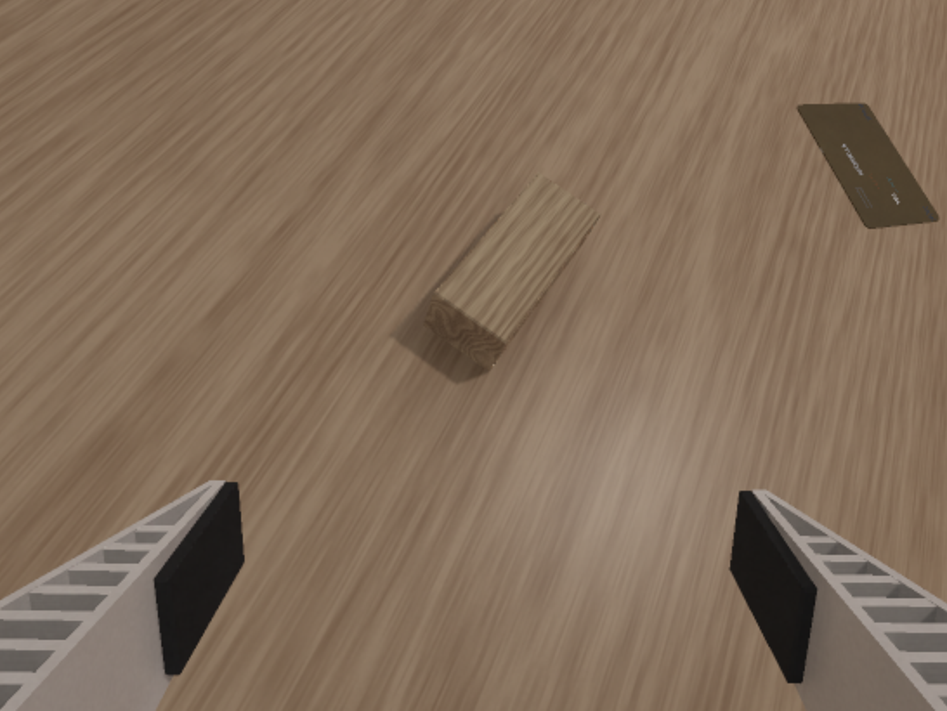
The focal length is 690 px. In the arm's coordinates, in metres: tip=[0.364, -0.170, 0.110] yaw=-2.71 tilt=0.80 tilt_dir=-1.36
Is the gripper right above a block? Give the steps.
Block: at (510, 271)
Going straight down, the gripper lands at: (408, 595)
Error right in the image ≈ 0.026 m
Error up in the image ≈ 0.110 m
Image right, in the arm's axes = (cos(yaw), sin(yaw)) = (cos(-2.71), sin(-2.71)) = (-0.908, -0.418)
Image up, in the arm's axes = (-sin(yaw), cos(yaw)) = (0.418, -0.908)
Move = error right · image right + error up · image up = 0.026 · (-0.908, -0.418) + 0.110 · (0.418, -0.908) = (0.022, -0.111) m
Target = tip + move = (0.364, -0.170) + (0.022, -0.111) = (0.386, -0.281) m
Length of the move = √(0.022² + (-0.111)²) = 0.113 m
Lined up (within 0.02 m)? 0.113 ≥ 0.02, so no
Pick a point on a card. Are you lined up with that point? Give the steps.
Card: at (868, 165)
Going straight down, the gripper lands at: (408, 595)
Error right in the image ≈ 0.238 m
Error up in the image ≈ 0.230 m
Image right, in the arm's axes = (cos(yaw), sin(yaw)) = (cos(-2.71), sin(-2.71)) = (-0.908, -0.418)
Image up, in the arm's axes = (-sin(yaw), cos(yaw)) = (0.418, -0.908)
Move = error right · image right + error up · image up = 0.238 · (-0.908, -0.418) + 0.230 · (0.418, -0.908) = (-0.120, -0.308) m
Target = tip + move = (0.364, -0.170) + (-0.120, -0.308) = (0.244, -0.478) m
Length of the move = √((-0.120)² + (-0.308)²) = 0.331 m
Lined up (within 0.02 m)? 0.331 ≥ 0.02, so no
